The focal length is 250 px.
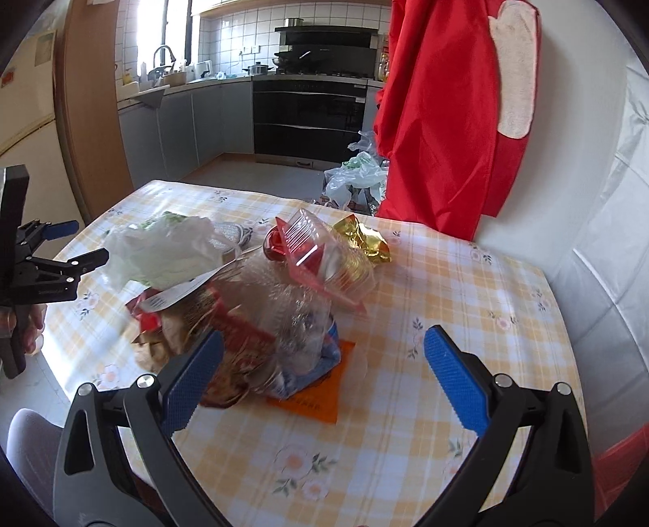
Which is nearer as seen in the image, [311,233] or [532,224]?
[311,233]

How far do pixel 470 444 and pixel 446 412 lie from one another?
58mm

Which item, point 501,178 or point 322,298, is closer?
point 322,298

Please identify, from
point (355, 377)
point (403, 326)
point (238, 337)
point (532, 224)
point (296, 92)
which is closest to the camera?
point (238, 337)

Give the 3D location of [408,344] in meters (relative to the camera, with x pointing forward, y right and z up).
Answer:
(0.310, 0.112, -0.115)

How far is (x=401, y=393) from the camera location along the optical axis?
0.258 m

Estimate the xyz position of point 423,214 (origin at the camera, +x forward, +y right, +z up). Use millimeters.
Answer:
(497, 209, 97)

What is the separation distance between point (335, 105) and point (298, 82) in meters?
0.336

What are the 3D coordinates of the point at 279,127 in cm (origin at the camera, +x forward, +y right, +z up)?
(177.9, -36.8, 105.7)

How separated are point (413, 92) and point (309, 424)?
0.518 meters

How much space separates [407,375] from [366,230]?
0.262 m

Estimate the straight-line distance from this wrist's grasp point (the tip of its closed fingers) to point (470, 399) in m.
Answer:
0.081

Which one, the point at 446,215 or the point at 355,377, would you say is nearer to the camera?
the point at 355,377

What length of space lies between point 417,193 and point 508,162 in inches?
7.89

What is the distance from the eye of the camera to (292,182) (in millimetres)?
1737

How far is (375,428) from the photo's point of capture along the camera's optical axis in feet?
0.736

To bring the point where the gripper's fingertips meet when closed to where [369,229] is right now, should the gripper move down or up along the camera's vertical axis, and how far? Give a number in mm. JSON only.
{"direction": "up", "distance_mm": 91}

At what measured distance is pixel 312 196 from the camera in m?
1.596

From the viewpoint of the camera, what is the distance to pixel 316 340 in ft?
0.832

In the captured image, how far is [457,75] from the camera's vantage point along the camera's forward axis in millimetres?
290

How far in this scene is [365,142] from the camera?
1.327 m

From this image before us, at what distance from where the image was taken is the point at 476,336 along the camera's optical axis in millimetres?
319

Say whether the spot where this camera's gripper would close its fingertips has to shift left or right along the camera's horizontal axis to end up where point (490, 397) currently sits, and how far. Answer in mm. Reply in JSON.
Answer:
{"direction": "right", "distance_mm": 54}

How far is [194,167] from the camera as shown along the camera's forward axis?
1.688m

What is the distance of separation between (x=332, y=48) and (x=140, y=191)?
6.536 feet

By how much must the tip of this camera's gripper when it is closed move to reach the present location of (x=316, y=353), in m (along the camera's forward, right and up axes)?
(0.118, -0.011, -0.061)

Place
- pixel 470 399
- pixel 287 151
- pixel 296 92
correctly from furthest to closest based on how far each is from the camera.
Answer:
pixel 287 151, pixel 296 92, pixel 470 399
